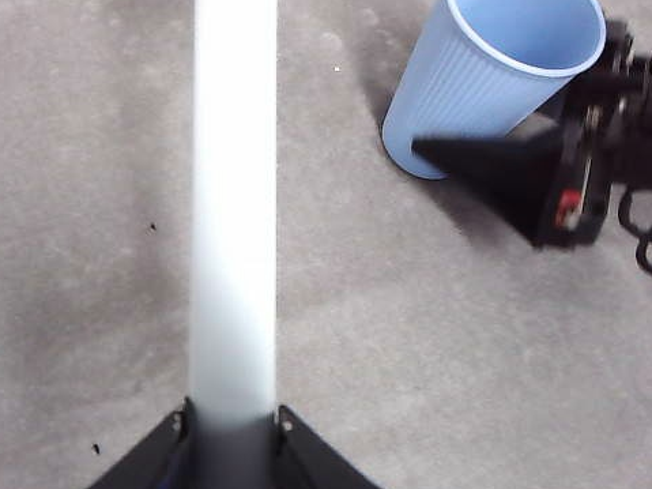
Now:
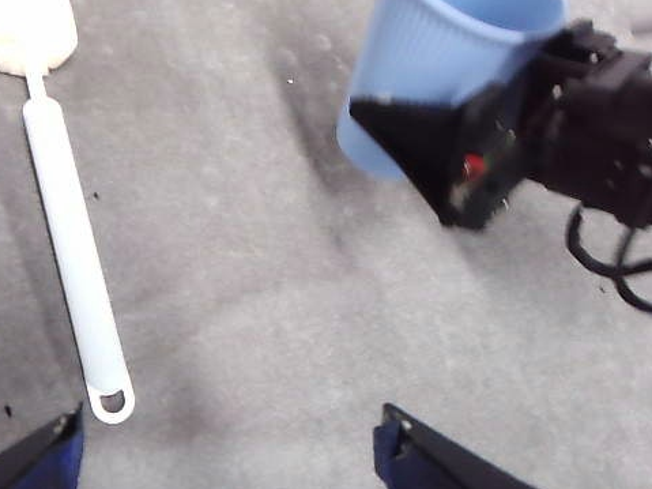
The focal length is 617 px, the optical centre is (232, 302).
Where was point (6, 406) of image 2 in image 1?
[94, 445]
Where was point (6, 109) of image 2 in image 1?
[60, 151]
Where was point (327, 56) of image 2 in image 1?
[374, 32]
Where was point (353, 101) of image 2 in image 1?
moved
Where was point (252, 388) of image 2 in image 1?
[322, 404]
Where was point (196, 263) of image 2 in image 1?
hidden
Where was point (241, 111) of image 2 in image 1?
[288, 111]
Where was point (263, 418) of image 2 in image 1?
[335, 433]
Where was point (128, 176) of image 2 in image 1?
[182, 201]
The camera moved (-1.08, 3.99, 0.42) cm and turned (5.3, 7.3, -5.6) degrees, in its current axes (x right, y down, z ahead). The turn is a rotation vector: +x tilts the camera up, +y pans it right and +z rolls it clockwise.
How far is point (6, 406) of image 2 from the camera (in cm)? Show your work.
Match in image 1: (94, 445)
Lens distortion: small
Without the rotation = (94, 445) rotated by (-5.3, -7.3, 5.6) degrees = (-14, 494)
Parallax in y = 494 - 406 = 88 px
Pixels from centre = 494 - 302 = 192 px
Depth = (focal length · move down - pixels from centre · move ahead) / parallax = (617 · 3.99 - 192 · 0.42) / 88 = (2461.83 - 80.64) / 88 = 2381.19 / 88 = 27.1 cm
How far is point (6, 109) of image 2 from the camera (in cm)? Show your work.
Match in image 1: (60, 151)
Lens distortion: small
Without the rotation = (60, 151) rotated by (-5.3, -7.3, 5.6) degrees = (-10, 185)
Parallax in y = 185 - 109 = 76 px
Pixels from centre = 185 - 302 = -117 px
Depth = (focal length · move down - pixels from centre · move ahead) / parallax = (617 · 3.99 - (-117) · 0.42) / 76 = (2461.83 - (-49.14)) / 76 = 2510.97 / 76 = 33.0 cm
